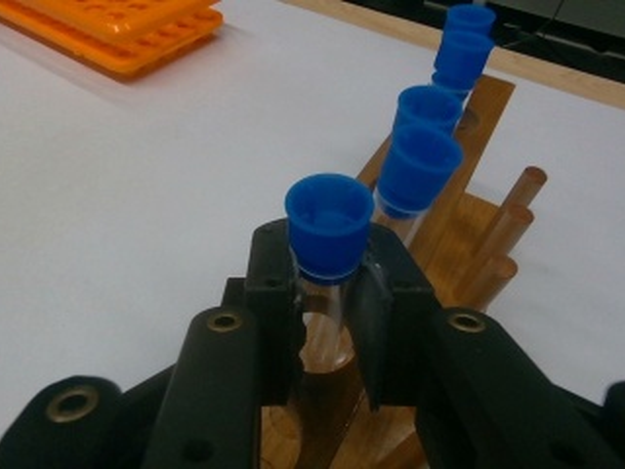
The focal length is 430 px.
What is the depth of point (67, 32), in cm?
34.2
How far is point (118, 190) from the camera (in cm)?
26.2
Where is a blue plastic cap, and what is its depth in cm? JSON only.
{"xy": [426, 102], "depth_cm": 8.7}
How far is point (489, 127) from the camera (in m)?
0.173
